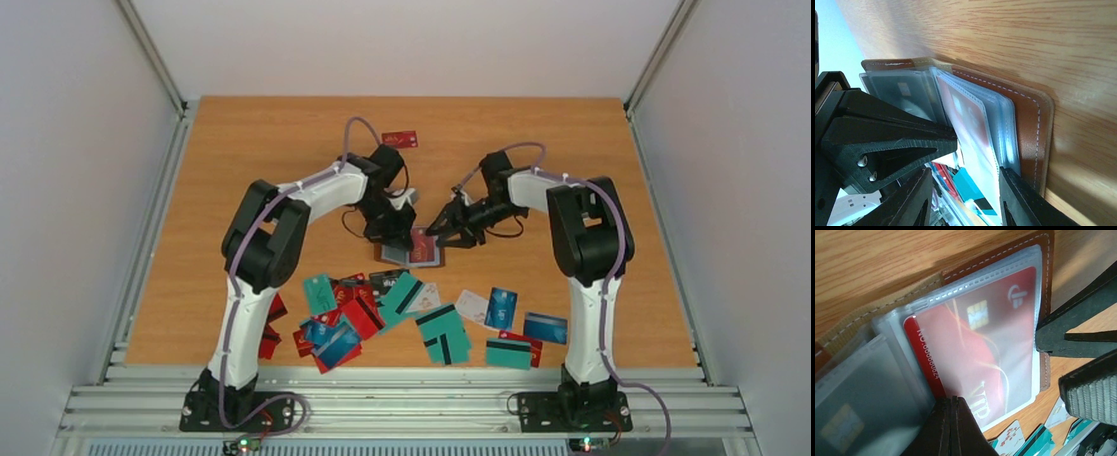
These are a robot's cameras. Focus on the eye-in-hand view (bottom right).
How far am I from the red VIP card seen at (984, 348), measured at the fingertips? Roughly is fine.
Roughly 0.03 m.
